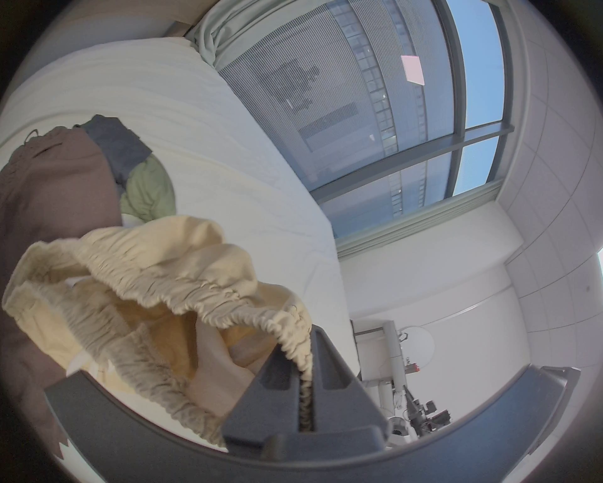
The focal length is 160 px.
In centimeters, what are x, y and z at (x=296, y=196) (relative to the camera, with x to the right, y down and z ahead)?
(-2.8, -29.5, 102.6)

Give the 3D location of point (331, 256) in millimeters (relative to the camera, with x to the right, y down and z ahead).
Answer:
(250, 113, 1313)

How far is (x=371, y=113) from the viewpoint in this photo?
972 mm

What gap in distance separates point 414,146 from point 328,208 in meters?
1.040

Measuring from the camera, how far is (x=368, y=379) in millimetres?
1963

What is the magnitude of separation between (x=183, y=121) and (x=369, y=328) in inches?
112.93

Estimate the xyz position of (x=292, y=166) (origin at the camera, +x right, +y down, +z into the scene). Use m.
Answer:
(-0.072, -0.663, 1.343)

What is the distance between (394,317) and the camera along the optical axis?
2106mm

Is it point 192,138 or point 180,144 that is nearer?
point 180,144

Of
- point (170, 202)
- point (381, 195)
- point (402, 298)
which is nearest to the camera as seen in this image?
point (170, 202)

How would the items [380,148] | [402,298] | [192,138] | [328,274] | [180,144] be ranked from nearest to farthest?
[180,144] → [192,138] → [328,274] → [380,148] → [402,298]

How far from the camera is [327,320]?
0.789 m

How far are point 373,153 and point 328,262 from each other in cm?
104.8

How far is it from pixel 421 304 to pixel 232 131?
285.5cm

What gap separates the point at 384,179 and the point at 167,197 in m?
1.649

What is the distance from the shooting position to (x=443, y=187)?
1.512 m

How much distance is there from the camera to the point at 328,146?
1.209m

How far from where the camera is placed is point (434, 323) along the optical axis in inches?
72.79

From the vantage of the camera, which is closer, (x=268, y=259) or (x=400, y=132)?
(x=268, y=259)

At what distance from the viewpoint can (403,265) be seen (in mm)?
1930

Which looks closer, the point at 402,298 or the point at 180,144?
the point at 180,144

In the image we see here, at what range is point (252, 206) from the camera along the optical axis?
0.543 metres

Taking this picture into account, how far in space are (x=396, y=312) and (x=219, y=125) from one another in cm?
279.1
